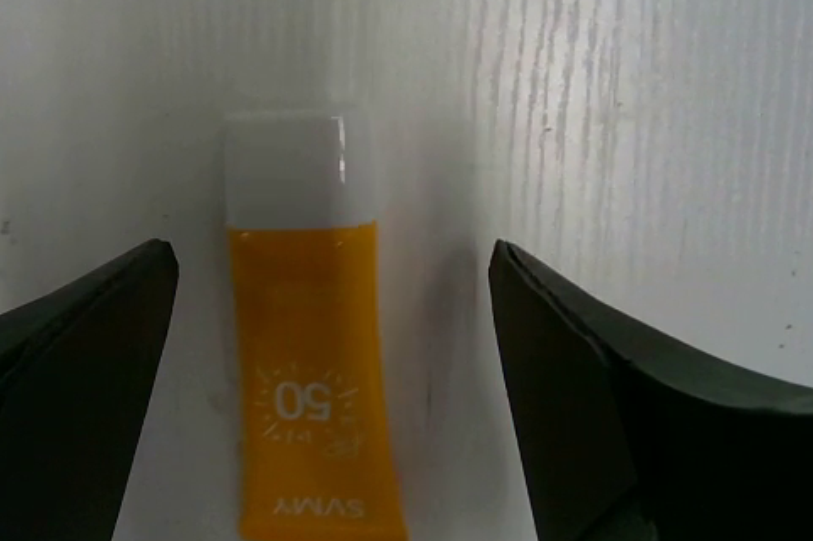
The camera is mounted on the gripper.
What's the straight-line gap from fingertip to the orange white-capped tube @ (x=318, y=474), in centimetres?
5.7 cm

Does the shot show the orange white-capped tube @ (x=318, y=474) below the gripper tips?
yes

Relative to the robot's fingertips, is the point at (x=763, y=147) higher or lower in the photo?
higher

